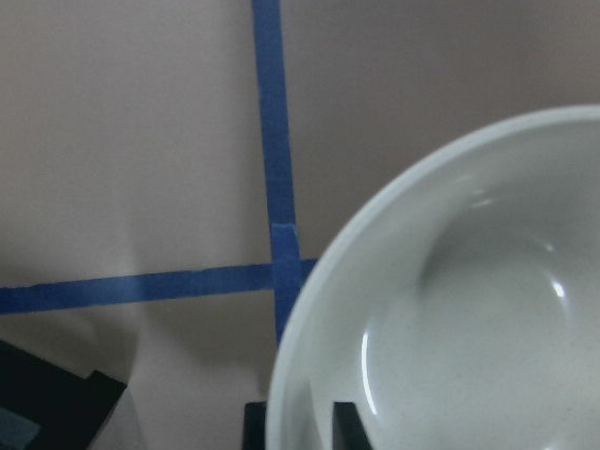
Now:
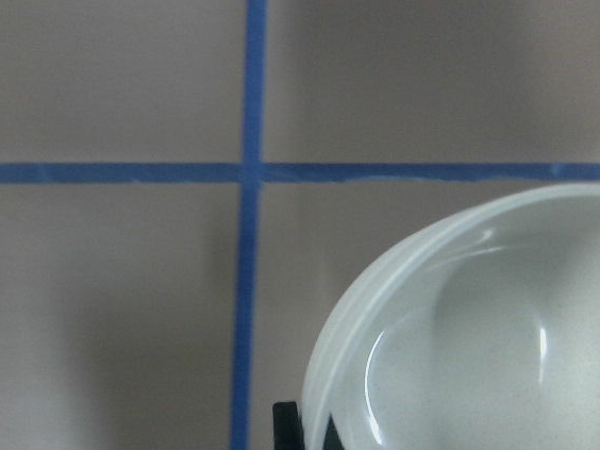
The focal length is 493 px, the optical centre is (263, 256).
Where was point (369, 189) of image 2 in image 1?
out of view
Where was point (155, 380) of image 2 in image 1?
out of view
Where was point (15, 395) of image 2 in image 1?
out of view
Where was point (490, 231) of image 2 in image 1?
moved
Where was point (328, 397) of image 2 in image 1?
moved
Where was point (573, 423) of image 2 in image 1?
out of view
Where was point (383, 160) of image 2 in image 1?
out of view
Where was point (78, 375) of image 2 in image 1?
out of view
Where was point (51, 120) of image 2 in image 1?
out of view
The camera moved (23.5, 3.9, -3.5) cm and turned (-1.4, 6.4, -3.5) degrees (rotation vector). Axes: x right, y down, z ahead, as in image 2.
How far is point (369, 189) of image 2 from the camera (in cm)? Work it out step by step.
Match in image 1: out of view, so can't triangulate
Depth ≈ 25.9 cm
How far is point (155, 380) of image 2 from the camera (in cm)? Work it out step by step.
Match in image 1: out of view, so can't triangulate
Depth ≈ 25.7 cm
